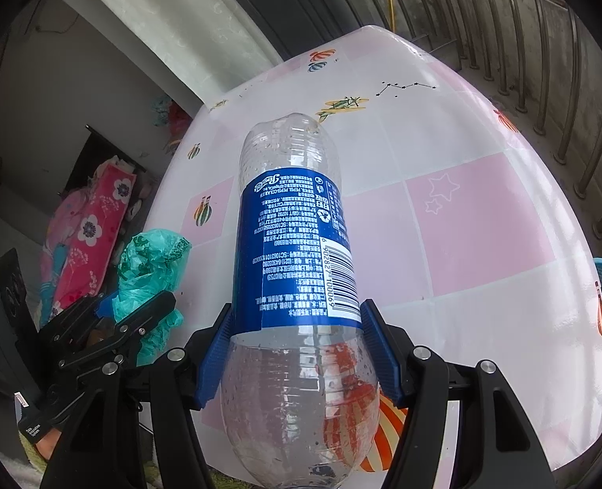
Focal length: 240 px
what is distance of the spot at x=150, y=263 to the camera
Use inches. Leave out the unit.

6.3

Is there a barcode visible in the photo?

Yes, there is.

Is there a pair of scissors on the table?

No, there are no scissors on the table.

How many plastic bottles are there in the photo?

There is one plastic bottle.

